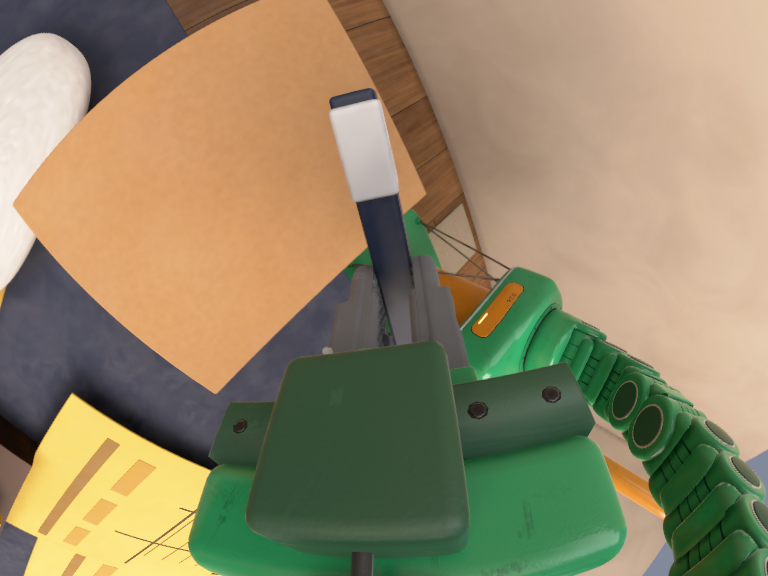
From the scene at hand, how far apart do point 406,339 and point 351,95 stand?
0.406 ft

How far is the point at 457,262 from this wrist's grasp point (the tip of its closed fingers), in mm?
1637

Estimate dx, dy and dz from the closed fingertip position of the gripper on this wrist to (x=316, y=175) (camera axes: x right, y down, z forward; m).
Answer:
(-0.053, -0.073, 0.039)

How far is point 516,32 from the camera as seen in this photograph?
0.710 metres

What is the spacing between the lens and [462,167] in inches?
57.04

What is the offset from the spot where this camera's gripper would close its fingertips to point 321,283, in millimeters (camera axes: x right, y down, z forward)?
(-54, -1, 71)

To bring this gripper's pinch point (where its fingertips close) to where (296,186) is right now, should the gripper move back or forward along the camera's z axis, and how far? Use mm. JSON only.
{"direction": "forward", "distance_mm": 34}

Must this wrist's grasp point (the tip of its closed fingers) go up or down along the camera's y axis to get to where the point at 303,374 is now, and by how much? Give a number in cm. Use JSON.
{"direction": "down", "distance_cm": 1.8}

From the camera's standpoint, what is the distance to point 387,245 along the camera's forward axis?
0.137 meters

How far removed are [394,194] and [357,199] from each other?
1.5 cm

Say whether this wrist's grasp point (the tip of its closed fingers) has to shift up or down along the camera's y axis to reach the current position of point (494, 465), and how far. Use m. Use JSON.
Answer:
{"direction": "down", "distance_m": 0.037}

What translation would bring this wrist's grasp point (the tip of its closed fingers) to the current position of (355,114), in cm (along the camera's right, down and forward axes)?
(-1.8, -6.3, -5.4)

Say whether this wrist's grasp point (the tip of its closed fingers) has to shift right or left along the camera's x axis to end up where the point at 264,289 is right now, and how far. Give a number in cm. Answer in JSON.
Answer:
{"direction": "left", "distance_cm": 8.9}

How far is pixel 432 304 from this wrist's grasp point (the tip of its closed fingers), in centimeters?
4.6

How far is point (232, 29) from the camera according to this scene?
125mm

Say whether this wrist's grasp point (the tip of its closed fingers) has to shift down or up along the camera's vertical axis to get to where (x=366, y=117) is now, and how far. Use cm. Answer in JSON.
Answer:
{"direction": "up", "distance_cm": 6.2}

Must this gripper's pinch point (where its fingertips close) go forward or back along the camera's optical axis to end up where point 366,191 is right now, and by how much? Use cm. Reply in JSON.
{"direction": "back", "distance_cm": 3.6}

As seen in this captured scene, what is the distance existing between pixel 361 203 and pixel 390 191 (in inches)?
0.54

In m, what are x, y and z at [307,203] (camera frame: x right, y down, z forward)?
(-0.052, -0.057, 0.201)

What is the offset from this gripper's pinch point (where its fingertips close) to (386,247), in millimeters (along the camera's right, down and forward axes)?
(-6, -16, -20)
